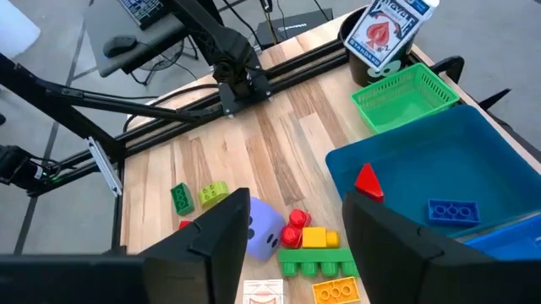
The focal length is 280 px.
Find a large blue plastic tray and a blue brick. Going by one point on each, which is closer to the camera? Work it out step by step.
Large blue plastic tray: pixel (442, 159), depth ≈ 47.5 cm
Blue brick: pixel (450, 212), depth ≈ 41.5 cm
Comparison: 41.5 < 47.5
Closer: blue brick
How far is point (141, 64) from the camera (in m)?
0.900
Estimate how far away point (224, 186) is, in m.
0.565
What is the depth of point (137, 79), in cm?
243.5
